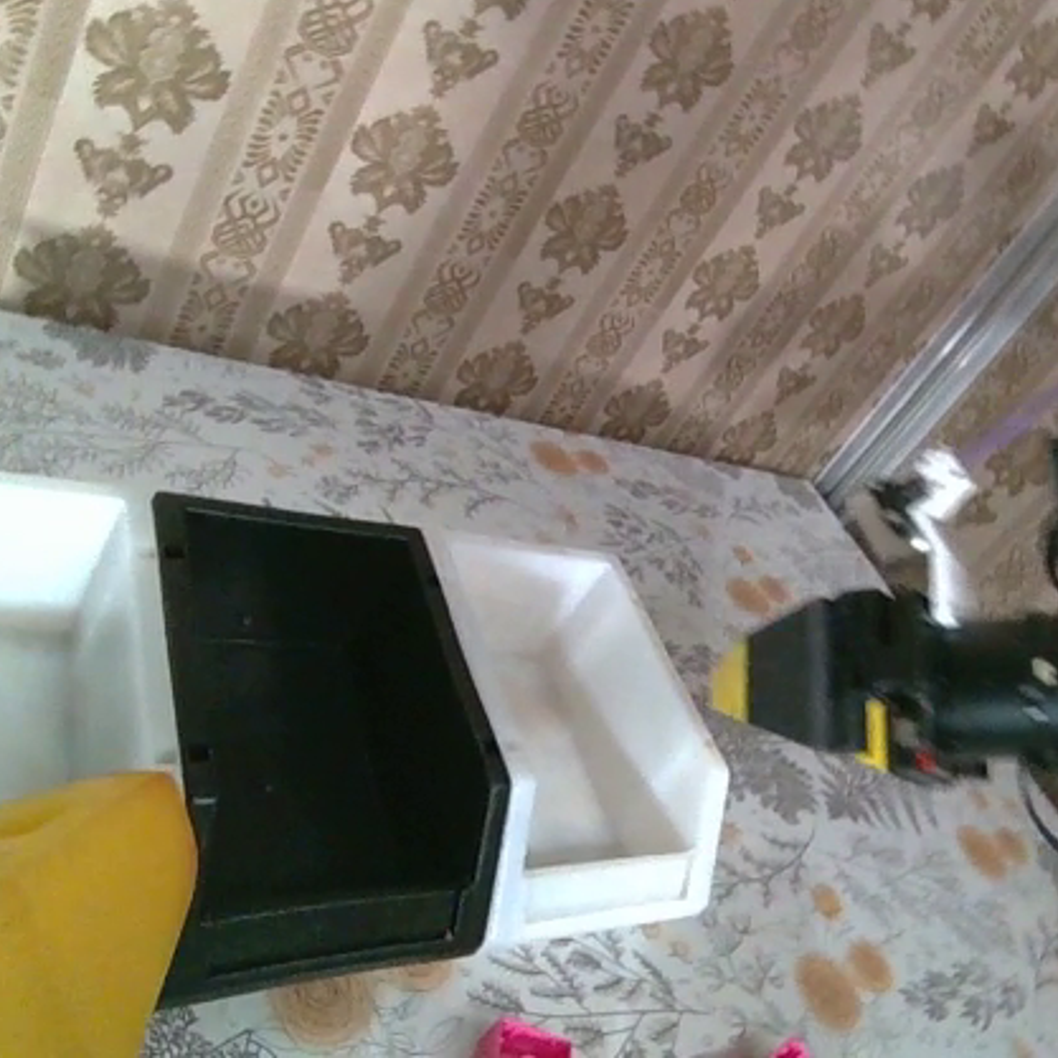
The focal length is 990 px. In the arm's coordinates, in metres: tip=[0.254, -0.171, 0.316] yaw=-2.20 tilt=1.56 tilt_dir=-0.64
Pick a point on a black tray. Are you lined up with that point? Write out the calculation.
Black tray: at (320, 729)
Spot straight below the gripper: below the image
Gap right in the image ≈ -0.007 m
Gap up in the image ≈ 0.272 m
Image right, in the arm's axes = (cos(yaw), sin(yaw)) = (cos(-2.20), sin(-2.20)) = (-0.589, -0.808)
Image up, in the arm's axes = (-sin(yaw), cos(yaw)) = (0.808, -0.589)
Move = gap right × image right + gap up × image up = -0.007 × (-0.589, -0.808) + 0.272 × (0.808, -0.589) = (0.224, -0.155) m
Goal = tip + move = (0.254, -0.171) + (0.224, -0.155) = (0.478, -0.326) m
Distance to move = √(0.224² + (-0.155)²) = 0.272 m
Lined up (within 0.02 m)? 0.272 ≥ 0.02, so no
